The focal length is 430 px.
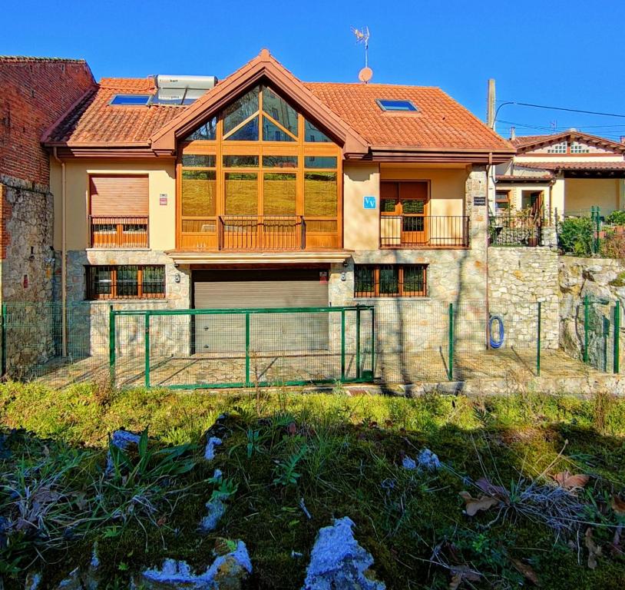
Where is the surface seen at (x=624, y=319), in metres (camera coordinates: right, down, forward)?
(7.92, 0.61, 10.91)

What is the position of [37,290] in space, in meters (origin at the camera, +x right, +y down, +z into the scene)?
(-7.37, -0.13, 11.51)

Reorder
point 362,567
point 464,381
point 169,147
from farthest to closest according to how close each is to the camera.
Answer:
point 169,147
point 464,381
point 362,567

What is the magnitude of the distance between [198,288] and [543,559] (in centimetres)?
1152

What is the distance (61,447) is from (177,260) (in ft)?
26.4

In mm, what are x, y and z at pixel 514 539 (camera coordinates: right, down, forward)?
(1428, 1732, 3045)

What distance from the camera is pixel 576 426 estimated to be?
18.5 feet

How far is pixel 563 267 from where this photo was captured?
44.1 ft

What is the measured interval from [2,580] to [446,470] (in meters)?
3.30

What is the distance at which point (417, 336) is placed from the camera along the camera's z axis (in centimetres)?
1327

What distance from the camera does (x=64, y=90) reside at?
1350 centimetres

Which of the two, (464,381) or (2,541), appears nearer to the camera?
(2,541)

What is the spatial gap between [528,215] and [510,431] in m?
11.6

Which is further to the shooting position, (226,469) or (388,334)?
(388,334)

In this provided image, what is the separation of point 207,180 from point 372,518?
1093 centimetres

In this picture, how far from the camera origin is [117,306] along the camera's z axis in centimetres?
1250

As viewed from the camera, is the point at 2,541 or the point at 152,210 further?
the point at 152,210

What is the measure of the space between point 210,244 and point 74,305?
13.9ft

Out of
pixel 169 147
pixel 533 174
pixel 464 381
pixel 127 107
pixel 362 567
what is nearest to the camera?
pixel 362 567

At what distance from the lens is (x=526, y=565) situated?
2.83 m

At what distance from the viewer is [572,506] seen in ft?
11.0

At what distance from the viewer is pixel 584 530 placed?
3.19 metres

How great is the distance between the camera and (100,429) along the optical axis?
21.3 ft
